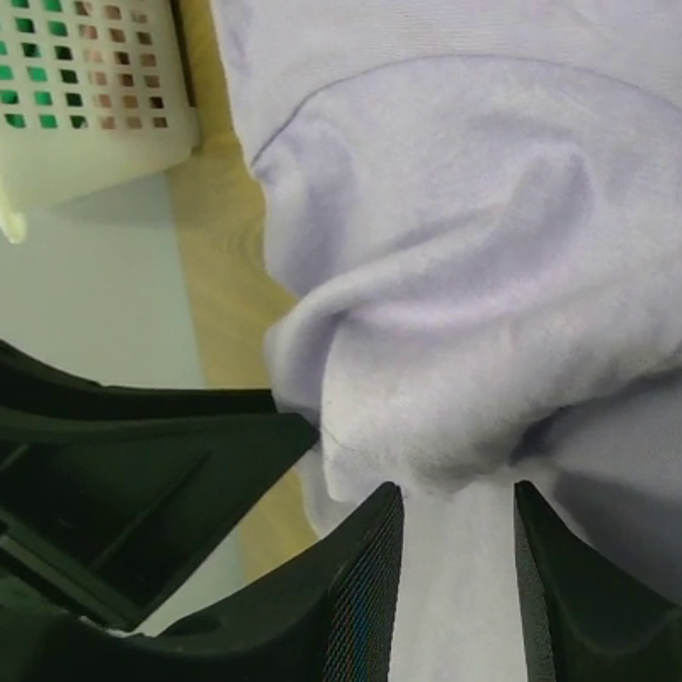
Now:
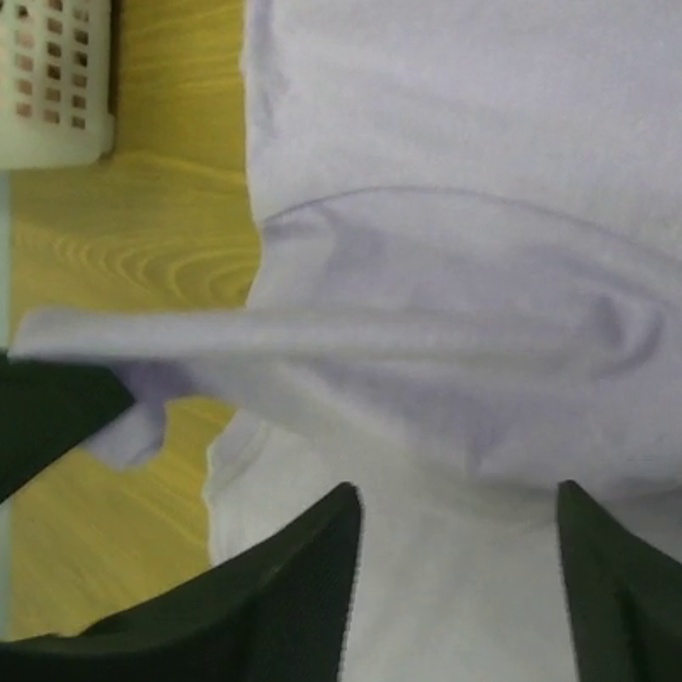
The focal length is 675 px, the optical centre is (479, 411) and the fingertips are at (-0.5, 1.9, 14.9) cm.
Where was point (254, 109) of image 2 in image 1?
[227, 50]
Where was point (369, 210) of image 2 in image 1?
[320, 119]
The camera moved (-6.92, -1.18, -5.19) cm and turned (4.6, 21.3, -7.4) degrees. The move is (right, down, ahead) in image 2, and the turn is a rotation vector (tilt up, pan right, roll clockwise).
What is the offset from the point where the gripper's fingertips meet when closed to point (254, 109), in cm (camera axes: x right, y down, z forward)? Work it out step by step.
Same point in image 1: (227, 50)
Lens distortion: small
With the camera's turn undone = (227, 50) rotated by (-4.6, -21.3, 7.4) degrees = (-39, -7)
Shift in x = -39 - 254 = -293 px
Pixels from centre = -39 - 479 = -518 px
Depth = (focal length * move right - pixels from centre * move ahead) / shift = (675 * (-6.92) - (-518) * (-5.19)) / (-293) = (-4671 - 2688.42) / (-293) = -7359.42 / (-293) = 25.1 cm
Right of the camera ~ -8.5 cm
Down from the camera ~ -11.3 cm
Offset = (right, down, depth) - fingertips = (-8.5, -11.3, 25.1) - (-0.5, 1.9, 14.9) = (-8.0, -13.2, 10.2) cm
Would the fingertips close on that exact spot? no
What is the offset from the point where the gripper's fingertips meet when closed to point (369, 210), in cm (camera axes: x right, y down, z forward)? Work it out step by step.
Same point in image 1: (320, 119)
Lens distortion: small
With the camera's turn undone = (320, 119) rotated by (-4.6, -21.3, 7.4) degrees = (71, 102)
Shift in x = 71 - 369 = -298 px
Pixels from centre = 71 - 479 = -408 px
Depth = (focal length * move right - pixels from centre * move ahead) / shift = (675 * (-6.92) - (-408) * (-5.19)) / (-298) = (-4671 - 2117.52) / (-298) = -6788.52 / (-298) = 22.8 cm
Right of the camera = (x - centre x) * depth / focal length = (369 - 479) * 22.8 / 675 = -3.7 cm
Down from the camera = (y - centre y) * depth / focal length = (210 - 411) * 22.8 / 675 = -6.8 cm
Offset = (right, down, depth) - fingertips = (-3.7, -6.8, 22.8) - (-0.5, 1.9, 14.9) = (-3.2, -8.7, 7.9) cm
Would the fingertips close on that exact spot? no
